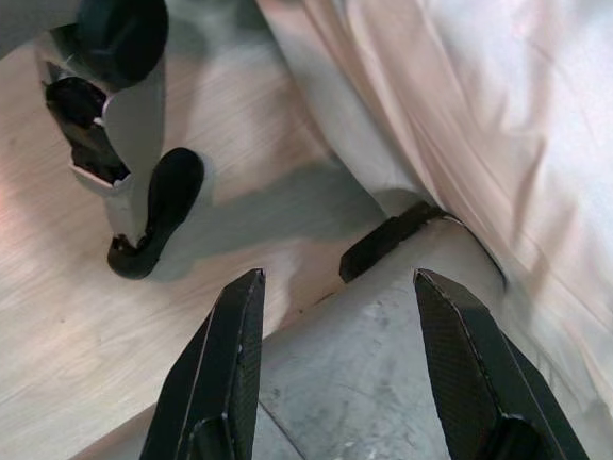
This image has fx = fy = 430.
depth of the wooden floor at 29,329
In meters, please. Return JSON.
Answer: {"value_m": 0.609}
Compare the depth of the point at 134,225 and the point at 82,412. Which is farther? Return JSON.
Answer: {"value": "point at 82,412"}
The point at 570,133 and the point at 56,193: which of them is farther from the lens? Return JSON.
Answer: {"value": "point at 56,193"}
